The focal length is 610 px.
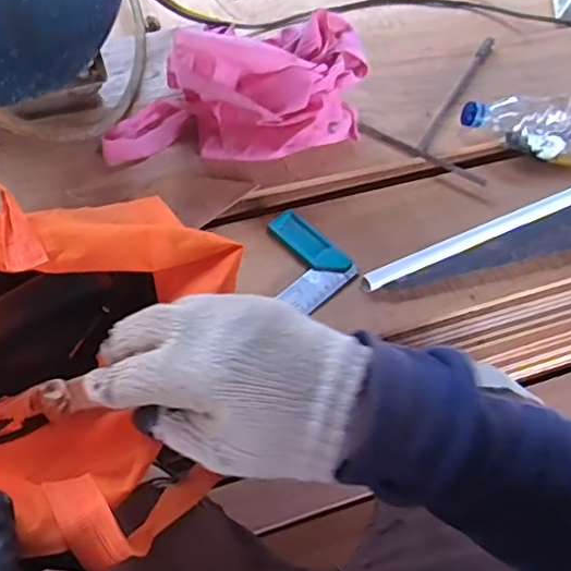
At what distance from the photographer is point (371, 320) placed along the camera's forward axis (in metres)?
0.683

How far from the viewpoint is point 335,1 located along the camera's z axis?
1.061 meters

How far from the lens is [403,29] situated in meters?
1.028

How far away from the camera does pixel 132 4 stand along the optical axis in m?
0.913

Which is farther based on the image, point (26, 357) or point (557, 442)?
point (26, 357)

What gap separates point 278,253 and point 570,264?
1.176 feet

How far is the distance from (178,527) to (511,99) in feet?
2.198

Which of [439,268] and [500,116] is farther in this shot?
[500,116]

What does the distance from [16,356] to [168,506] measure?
17.1 cm

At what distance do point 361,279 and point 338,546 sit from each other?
1.054ft

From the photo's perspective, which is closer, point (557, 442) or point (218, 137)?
point (557, 442)

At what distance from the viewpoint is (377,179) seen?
2.657 feet

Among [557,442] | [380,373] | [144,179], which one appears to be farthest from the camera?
[144,179]

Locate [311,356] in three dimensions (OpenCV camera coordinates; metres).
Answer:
(0.012, 0.037, 0.321)

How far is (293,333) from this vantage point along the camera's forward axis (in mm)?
331

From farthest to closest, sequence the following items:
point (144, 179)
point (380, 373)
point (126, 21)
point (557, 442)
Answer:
1. point (126, 21)
2. point (144, 179)
3. point (557, 442)
4. point (380, 373)

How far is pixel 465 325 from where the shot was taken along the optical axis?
75.4cm

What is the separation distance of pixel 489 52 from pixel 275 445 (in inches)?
33.16

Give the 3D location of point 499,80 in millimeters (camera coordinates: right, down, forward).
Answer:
(297, -292, 926)

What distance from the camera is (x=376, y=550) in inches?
20.72

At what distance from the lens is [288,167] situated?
30.50 inches

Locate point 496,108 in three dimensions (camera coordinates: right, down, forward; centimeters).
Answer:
(26.8, -23.1, 84.8)

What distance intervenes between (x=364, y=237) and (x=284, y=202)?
0.105 m
